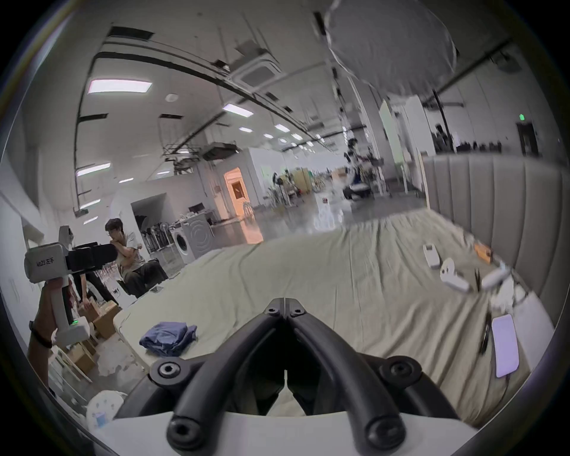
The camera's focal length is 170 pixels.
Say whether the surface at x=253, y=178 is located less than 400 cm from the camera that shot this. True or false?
false
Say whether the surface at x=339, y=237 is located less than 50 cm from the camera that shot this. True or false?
false
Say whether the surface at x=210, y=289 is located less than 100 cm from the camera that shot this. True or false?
true
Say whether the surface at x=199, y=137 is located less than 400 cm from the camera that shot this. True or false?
false
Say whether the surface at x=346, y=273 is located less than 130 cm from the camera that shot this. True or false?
true
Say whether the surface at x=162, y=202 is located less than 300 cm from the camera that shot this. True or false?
false
